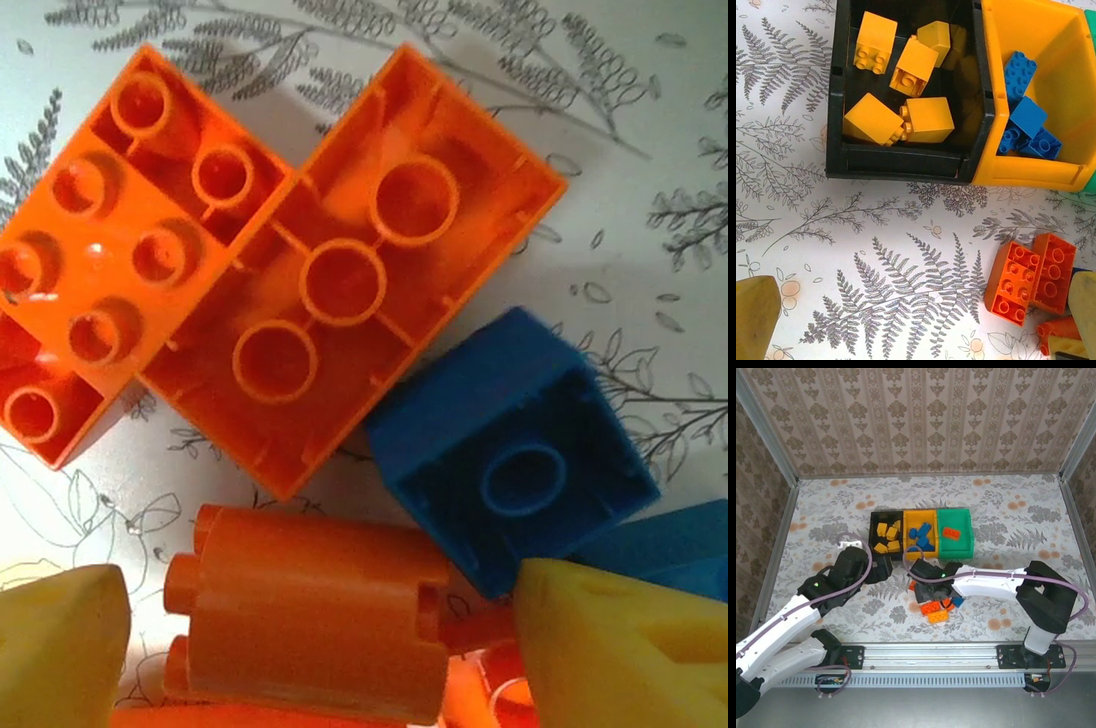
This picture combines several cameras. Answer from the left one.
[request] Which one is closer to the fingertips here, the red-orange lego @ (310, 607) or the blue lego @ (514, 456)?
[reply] the red-orange lego
